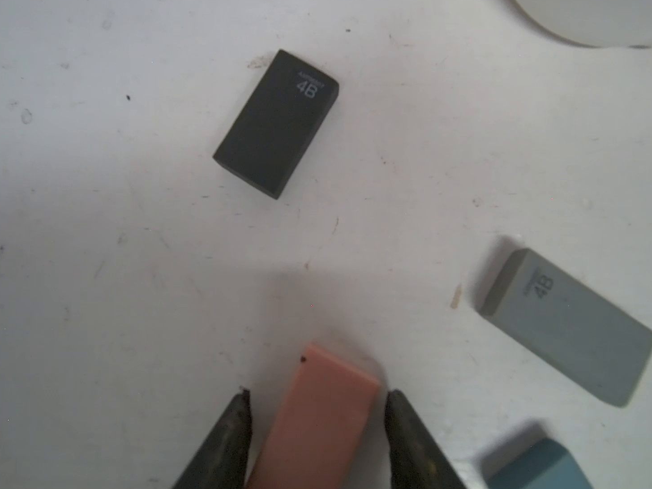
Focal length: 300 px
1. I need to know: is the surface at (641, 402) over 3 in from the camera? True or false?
true
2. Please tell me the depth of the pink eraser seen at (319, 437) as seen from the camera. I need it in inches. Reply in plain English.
The range from the camera to the pink eraser seen at (319, 437) is 3.6 in.
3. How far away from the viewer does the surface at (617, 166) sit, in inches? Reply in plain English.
The surface at (617, 166) sits 4.4 in from the camera.
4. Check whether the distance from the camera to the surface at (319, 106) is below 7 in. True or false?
true
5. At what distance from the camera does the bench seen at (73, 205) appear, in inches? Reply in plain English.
In camera coordinates, the bench seen at (73, 205) has a depth of 4.1 in.
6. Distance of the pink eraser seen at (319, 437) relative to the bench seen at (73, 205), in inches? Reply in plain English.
The segment joining the bench seen at (73, 205) and the pink eraser seen at (319, 437) has a length of 4.4 in.
